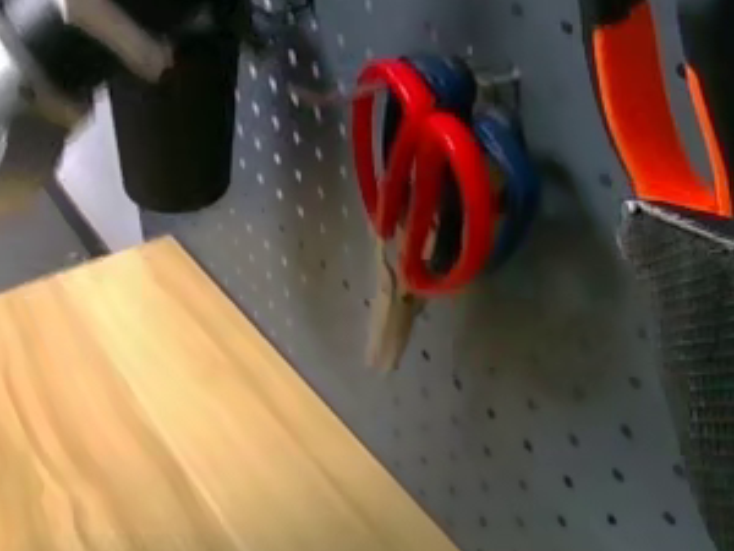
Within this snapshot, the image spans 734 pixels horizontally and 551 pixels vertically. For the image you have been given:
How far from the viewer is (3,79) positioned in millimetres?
311

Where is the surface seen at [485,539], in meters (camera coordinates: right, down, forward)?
(0.058, 0.133, 0.519)

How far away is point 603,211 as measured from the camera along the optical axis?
355 mm

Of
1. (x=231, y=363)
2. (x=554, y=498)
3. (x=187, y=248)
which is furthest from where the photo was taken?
(x=187, y=248)

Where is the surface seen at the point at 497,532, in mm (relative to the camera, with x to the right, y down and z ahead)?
(62, 126, 508)

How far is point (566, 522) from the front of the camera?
0.460m

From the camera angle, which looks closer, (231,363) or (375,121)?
(375,121)

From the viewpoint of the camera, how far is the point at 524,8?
349 mm

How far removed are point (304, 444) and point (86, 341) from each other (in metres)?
0.194

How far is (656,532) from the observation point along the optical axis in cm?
40.9

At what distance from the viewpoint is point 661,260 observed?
104mm

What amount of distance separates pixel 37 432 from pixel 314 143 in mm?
266

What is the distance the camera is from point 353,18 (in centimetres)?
44.4

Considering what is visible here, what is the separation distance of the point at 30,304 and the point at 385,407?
0.314m

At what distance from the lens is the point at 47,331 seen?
69.7 centimetres

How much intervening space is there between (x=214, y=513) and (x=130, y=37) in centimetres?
31.9

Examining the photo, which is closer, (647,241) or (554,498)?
(647,241)

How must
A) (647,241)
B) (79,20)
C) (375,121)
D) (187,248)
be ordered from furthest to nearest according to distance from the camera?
1. (187,248)
2. (375,121)
3. (79,20)
4. (647,241)

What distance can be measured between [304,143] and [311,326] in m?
0.144

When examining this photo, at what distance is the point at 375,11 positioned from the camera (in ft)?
1.394

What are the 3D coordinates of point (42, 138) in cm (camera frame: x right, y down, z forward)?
(-11.7, -4.9, 33.3)

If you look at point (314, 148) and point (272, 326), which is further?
point (272, 326)

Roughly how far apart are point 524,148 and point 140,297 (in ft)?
1.408
